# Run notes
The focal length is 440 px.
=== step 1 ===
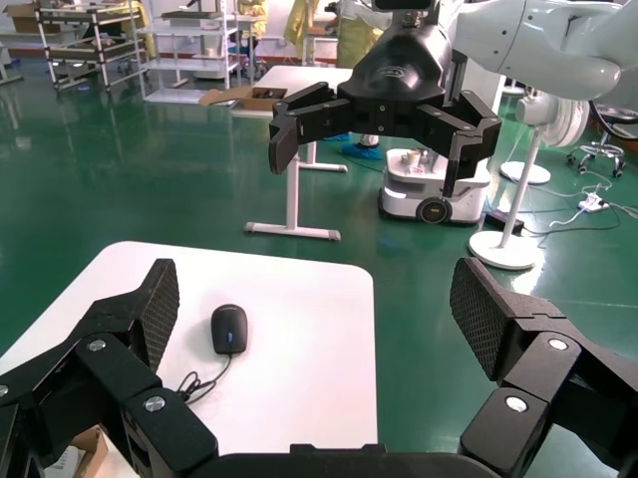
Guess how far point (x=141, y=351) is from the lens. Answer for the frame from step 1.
0.119 m
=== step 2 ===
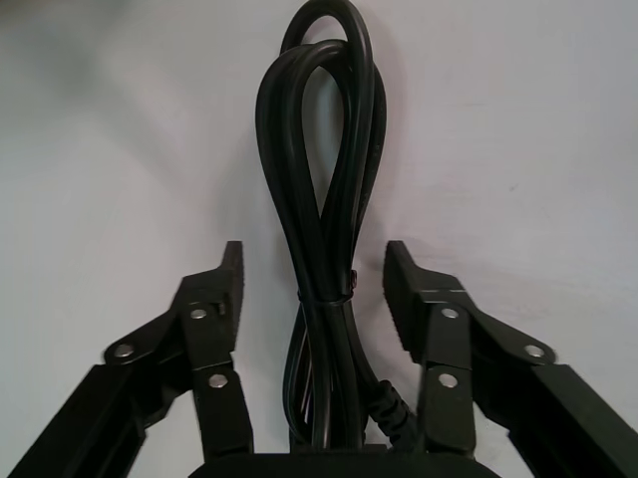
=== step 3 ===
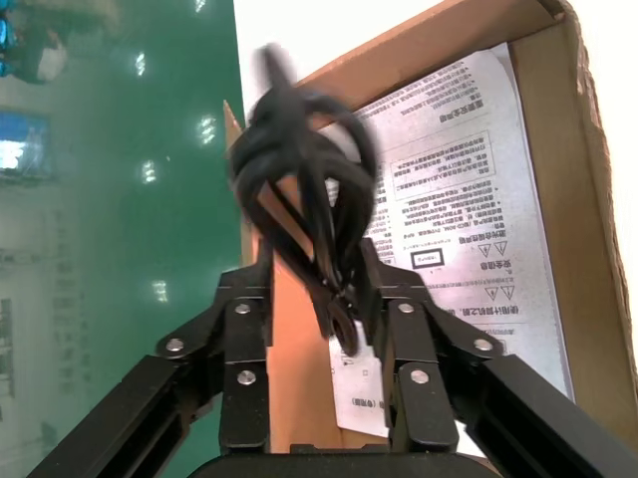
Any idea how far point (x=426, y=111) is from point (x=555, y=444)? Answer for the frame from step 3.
0.192 m
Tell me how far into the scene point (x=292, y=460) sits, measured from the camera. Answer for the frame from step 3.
0.070 m
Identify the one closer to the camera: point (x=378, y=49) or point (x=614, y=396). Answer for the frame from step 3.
point (x=614, y=396)
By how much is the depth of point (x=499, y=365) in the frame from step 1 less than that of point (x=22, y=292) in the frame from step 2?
0.109 m
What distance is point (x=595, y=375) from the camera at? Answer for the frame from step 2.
0.168 m
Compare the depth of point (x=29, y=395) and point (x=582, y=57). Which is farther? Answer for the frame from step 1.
point (x=582, y=57)
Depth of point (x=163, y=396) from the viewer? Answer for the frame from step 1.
0.085 m
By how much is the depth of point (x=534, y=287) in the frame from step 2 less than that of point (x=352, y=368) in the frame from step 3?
0.120 m
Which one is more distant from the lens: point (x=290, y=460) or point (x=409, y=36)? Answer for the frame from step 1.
point (x=409, y=36)
